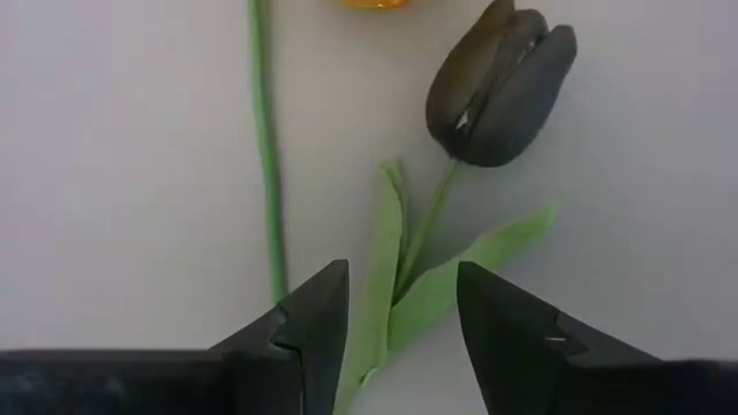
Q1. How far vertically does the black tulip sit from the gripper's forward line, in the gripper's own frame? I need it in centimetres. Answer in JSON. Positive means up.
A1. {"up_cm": 5}

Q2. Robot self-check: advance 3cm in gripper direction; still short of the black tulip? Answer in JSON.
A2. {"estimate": false}

